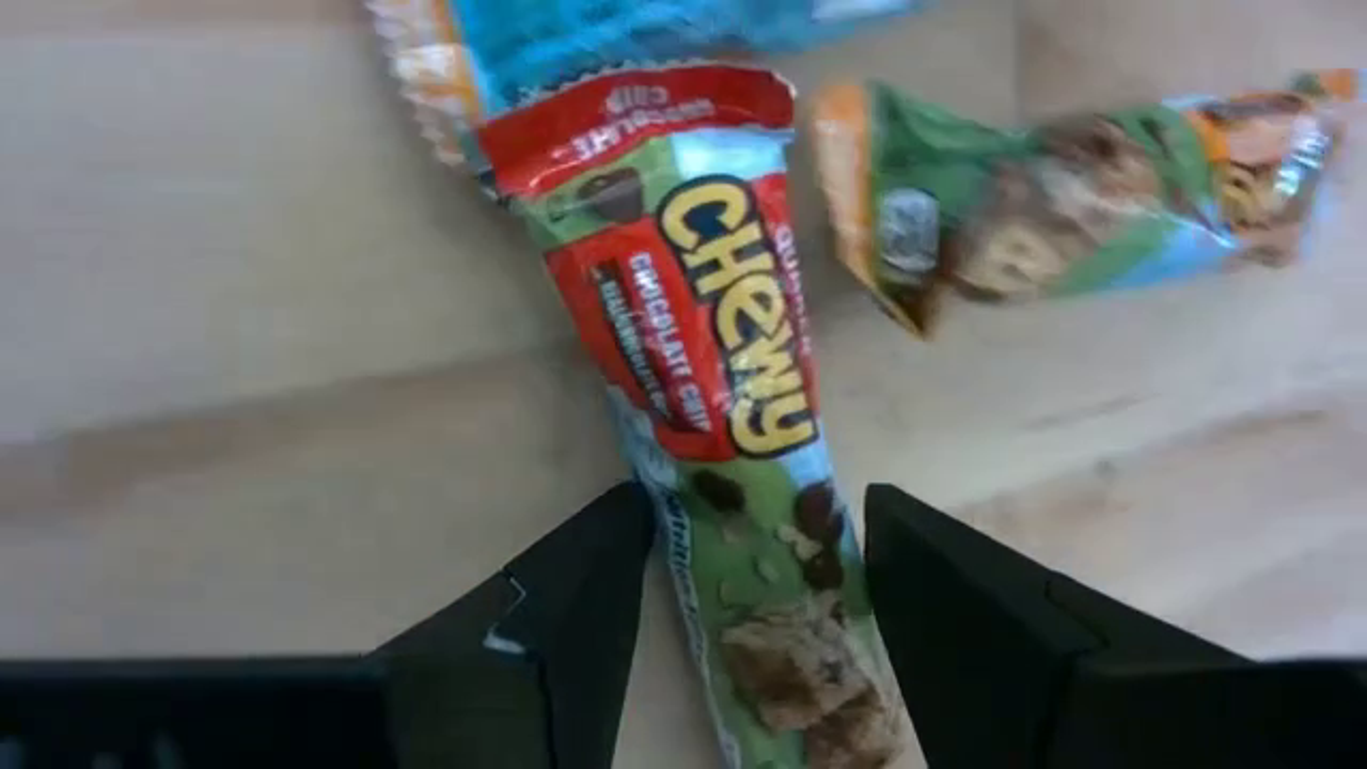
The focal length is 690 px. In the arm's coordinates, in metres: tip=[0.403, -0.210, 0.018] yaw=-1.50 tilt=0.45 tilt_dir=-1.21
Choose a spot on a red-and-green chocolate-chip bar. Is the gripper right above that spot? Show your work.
Red-and-green chocolate-chip bar: pixel (716, 406)
Spot straight below the gripper: (753, 512)
Offset right in the image ~ -0.013 m
Offset up in the image ~ 0.022 m
Image right, in the arm's axes = (cos(yaw), sin(yaw)) = (cos(-1.50), sin(-1.50)) = (0.071, -0.997)
Image up, in the arm's axes = (-sin(yaw), cos(yaw)) = (0.997, 0.071)
Move = offset right * image right + offset up * image up = -0.013 * (0.071, -0.997) + 0.022 * (0.997, 0.071) = (0.021, 0.015) m
Target = tip + move = (0.403, -0.210) + (0.021, 0.015) = (0.424, -0.195) m
Distance to move = sqrt(0.021**2 + 0.015**2) = 0.026 m
Lined up (within 0.02 m)? 0.026 >= 0.02, so no
